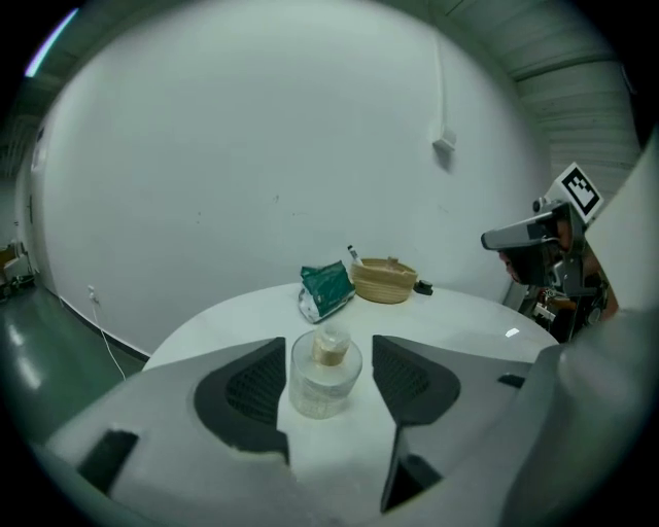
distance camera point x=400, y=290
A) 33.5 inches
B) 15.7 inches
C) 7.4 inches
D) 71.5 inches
B) 15.7 inches
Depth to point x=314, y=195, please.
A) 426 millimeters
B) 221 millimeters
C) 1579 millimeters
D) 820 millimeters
A) 426 millimeters
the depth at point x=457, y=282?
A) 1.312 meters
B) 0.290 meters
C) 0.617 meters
C) 0.617 meters
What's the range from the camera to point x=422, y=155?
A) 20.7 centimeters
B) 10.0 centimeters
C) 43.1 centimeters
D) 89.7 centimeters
C) 43.1 centimeters
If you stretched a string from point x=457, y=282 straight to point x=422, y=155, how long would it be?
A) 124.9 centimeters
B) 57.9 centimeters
B) 57.9 centimeters
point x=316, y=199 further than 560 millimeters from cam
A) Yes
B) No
B) No
